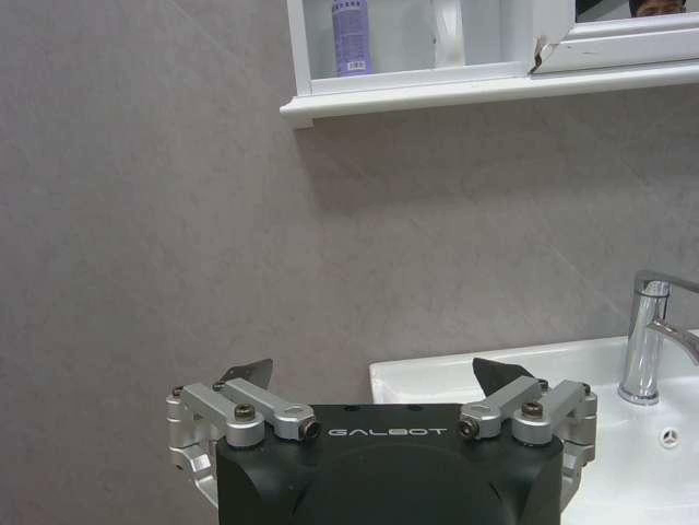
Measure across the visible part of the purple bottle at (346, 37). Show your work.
True size ≈ 4.1 cm
Endpoints: (334, 38), (368, 36)
Apparent size = √((368 − 334)² + (38 − 36)²) = 34 px
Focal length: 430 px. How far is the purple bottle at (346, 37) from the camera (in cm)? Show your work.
Depth = focal length × true size ÷ apparent size = 430 × 4.1 ÷ 34 = 51.9 cm
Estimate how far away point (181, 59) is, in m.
0.590
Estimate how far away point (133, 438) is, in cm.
70.6
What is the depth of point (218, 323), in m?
0.669
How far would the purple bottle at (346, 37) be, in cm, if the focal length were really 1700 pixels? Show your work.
Depth = focal length × true size ÷ apparent size = 1700 × 4.1 ÷ 34 = 205.0 cm
